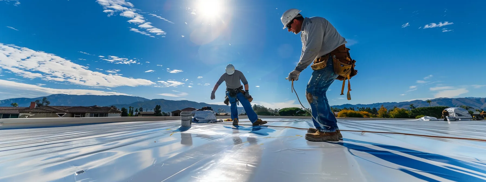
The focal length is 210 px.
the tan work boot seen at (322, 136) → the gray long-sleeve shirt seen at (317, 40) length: 1.04 metres
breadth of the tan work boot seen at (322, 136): 0.10 metres
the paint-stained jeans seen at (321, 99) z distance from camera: 2.37 metres
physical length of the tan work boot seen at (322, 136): 0.35 metres
